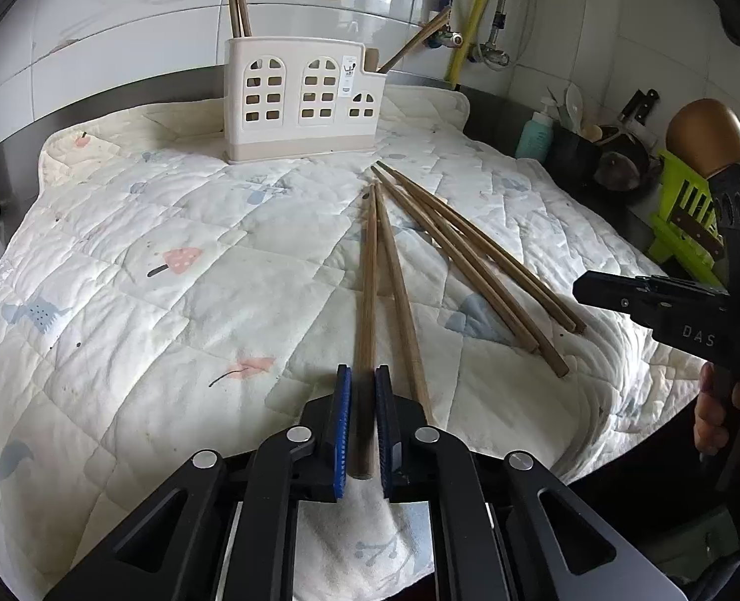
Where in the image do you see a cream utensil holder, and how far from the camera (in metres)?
[301,106], 0.277 metres

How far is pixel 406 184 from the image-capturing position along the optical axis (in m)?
0.278

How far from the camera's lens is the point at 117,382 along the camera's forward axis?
0.328 ft

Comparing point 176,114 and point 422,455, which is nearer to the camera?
point 422,455

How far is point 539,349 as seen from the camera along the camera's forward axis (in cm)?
15.3

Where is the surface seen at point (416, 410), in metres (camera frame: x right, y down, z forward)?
(0.015, 0.035, 0.093)

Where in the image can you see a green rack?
(684, 220)

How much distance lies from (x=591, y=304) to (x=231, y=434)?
20.8cm

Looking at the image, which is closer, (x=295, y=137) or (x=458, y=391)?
(x=458, y=391)

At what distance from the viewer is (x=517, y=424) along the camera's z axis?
0.120 m

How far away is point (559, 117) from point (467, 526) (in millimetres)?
680

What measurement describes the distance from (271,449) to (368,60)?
432mm

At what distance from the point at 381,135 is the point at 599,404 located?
0.455 meters

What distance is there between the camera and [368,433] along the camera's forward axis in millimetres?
109

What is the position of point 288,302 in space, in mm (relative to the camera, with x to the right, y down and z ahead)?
(-42, 1, 155)

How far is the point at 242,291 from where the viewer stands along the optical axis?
15.5 centimetres

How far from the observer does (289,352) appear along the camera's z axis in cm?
13.3

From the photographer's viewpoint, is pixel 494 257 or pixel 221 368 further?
pixel 494 257

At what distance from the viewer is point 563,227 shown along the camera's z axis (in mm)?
294
